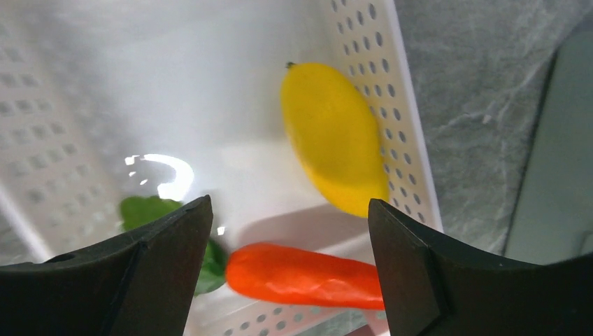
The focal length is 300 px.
If a horizontal line sweeps down the photo from its top edge, which would it touch first, the lemon or the carrot?
the lemon
Say someone nudges the white basket at column 140, row 80 straight toward the middle of the picture. Would it slide right or left?
right
